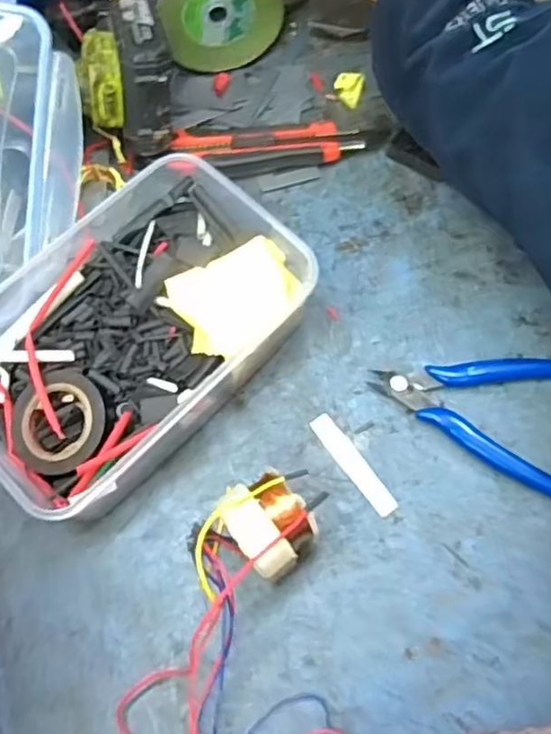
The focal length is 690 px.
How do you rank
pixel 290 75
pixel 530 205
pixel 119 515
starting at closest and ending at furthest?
pixel 530 205, pixel 119 515, pixel 290 75

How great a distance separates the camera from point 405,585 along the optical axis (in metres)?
0.390

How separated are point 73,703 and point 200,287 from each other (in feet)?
0.748

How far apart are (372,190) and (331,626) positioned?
0.927 ft

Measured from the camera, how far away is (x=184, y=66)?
1.710 feet

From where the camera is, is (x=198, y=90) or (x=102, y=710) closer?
(x=102, y=710)

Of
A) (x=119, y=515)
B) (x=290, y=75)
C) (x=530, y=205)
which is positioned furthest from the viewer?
(x=290, y=75)

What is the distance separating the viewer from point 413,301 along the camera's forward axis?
0.448 m

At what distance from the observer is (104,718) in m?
0.375

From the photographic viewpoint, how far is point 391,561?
0.395 metres

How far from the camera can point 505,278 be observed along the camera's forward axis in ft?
1.484

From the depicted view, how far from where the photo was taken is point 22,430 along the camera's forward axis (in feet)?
1.284

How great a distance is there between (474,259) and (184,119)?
0.235 meters

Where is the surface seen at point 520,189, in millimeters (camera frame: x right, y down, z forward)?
(134, -98, 369)

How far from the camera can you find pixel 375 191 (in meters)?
0.482

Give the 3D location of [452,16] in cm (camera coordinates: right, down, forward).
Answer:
(10.1, -19.9, 37.0)

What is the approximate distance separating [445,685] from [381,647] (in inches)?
1.36

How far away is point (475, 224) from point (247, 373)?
0.187m

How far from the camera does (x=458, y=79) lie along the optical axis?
375 millimetres

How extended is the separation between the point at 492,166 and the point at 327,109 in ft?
0.573

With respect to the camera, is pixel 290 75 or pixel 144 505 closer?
pixel 144 505

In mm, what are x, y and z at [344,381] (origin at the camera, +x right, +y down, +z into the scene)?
(43, 7, 432)

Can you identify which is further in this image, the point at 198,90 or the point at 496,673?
the point at 198,90
